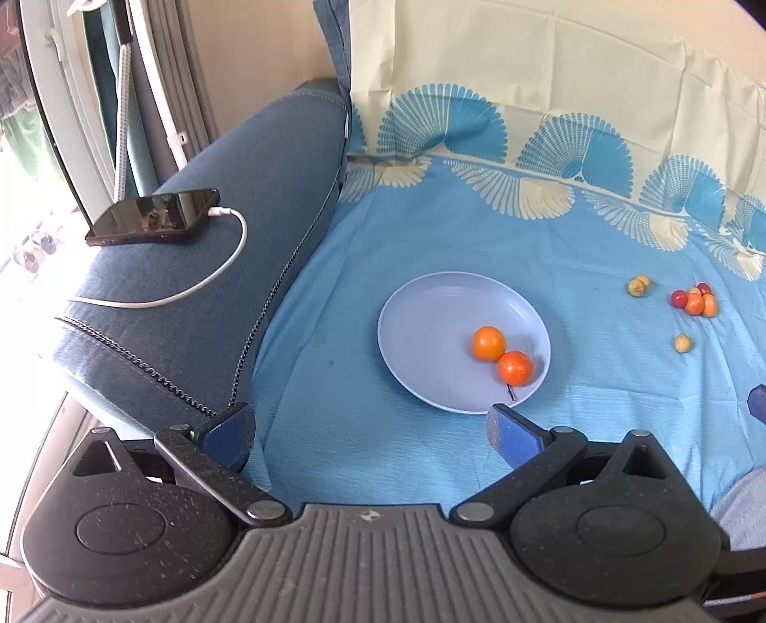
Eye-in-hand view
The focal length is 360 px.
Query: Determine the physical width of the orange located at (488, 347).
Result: 3.6 centimeters
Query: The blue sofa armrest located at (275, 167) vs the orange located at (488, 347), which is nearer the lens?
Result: the orange
